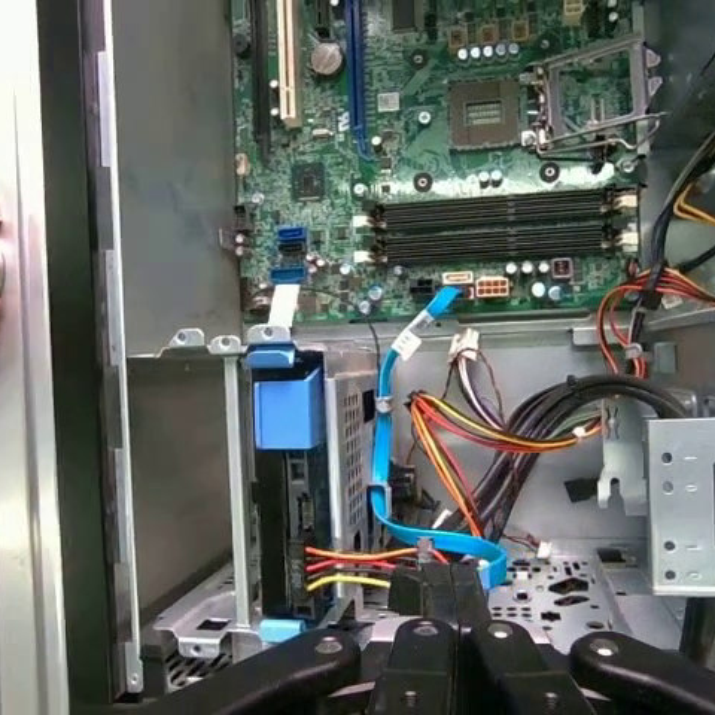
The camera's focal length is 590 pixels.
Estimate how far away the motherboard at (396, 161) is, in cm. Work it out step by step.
Physical size ≈ 24.4 cm
Endpoints: (236, 161), (636, 161)
Size in the image = 636 - 236 = 400 px
Distance = focal length · physical size / size in the image = 590 · 24.4 / 400 = 36.0 cm
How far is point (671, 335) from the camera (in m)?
0.29
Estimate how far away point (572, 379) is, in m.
0.31
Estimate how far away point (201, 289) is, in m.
0.34
